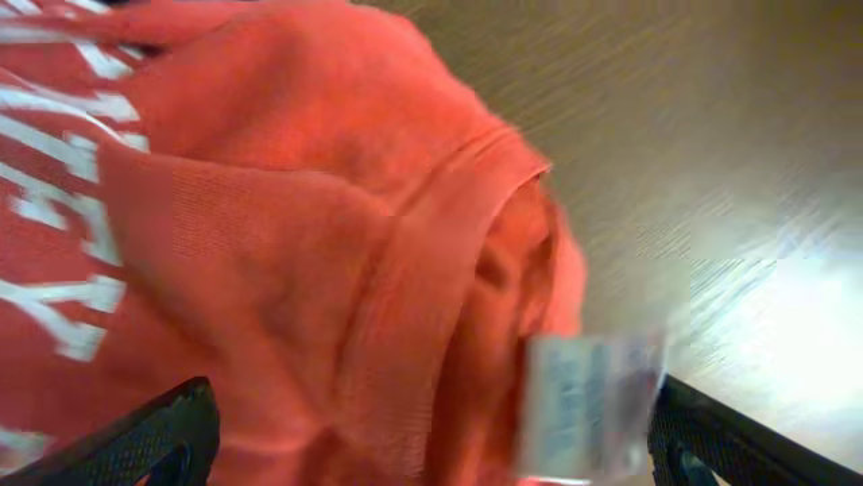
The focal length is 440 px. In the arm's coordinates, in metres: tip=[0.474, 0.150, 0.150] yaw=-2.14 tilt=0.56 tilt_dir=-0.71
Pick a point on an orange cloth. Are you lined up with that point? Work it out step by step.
Orange cloth: at (283, 216)
Going straight down, the gripper lands at: (413, 352)
Offset right in the image: about -0.048 m
Offset up in the image: about 0.050 m
Image right, in the arm's axes = (cos(yaw), sin(yaw)) = (cos(-2.14), sin(-2.14)) = (-0.539, -0.842)
Image up, in the arm's axes = (-sin(yaw), cos(yaw)) = (0.842, -0.539)
Move = offset right * image right + offset up * image up = -0.048 * (-0.539, -0.842) + 0.050 * (0.842, -0.539) = (0.068, 0.013) m
Target = tip + move = (0.474, 0.150) + (0.068, 0.013) = (0.542, 0.163) m
Length of the move = sqrt(0.068^2 + 0.013^2) = 0.069 m
Lined up (within 0.02 m)? 0.069 >= 0.02, so no
